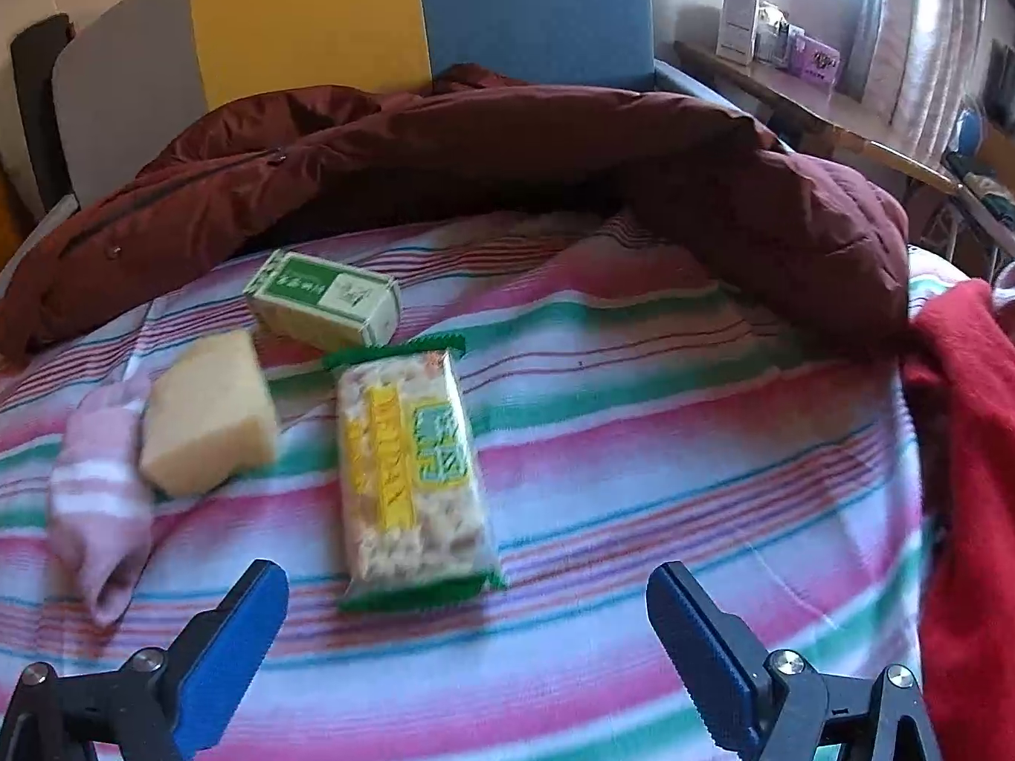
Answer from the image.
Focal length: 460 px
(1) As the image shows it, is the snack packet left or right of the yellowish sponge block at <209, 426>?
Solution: right
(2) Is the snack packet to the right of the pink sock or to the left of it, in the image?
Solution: right
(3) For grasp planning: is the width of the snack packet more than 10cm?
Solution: no
